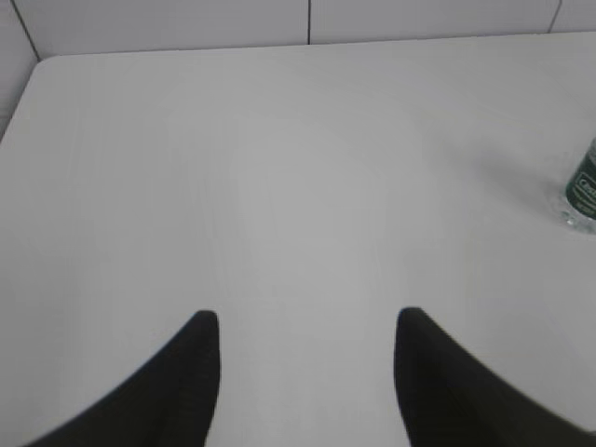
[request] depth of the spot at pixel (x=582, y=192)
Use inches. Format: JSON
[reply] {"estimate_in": 17.1}
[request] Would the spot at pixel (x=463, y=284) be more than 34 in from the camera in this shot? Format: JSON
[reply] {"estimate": false}
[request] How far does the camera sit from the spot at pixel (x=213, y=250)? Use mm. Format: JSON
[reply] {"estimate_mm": 431}
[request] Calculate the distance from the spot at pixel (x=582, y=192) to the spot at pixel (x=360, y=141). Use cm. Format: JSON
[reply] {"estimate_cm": 23.0}
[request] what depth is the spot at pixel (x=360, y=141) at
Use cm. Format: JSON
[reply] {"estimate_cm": 54.3}
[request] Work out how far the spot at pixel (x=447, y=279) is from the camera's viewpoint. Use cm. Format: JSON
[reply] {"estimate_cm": 41.0}
